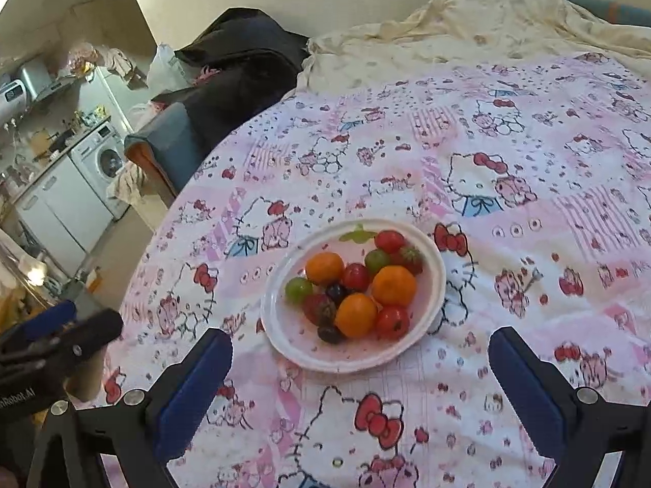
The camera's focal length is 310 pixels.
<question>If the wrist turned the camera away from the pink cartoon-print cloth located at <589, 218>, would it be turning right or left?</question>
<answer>left</answer>
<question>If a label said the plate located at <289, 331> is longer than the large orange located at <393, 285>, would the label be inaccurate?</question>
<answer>no</answer>
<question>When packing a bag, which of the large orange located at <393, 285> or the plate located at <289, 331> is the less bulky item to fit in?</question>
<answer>the large orange</answer>
